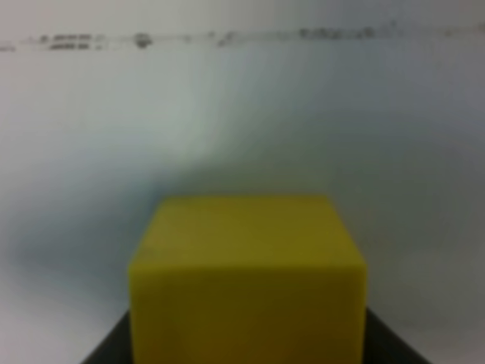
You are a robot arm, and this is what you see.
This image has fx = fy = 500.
Q1. Do the fingers need to come up or go down in the wrist cam's view to aim at the yellow cube?
A1. up

Q2. Estimate the camera's range to the yellow cube. [mm]
A2. 91 millimetres

Q3. Which way, and how far, should the hand shift sideways to be centered on the yellow cube? [mm]
A3. right: 1 millimetre

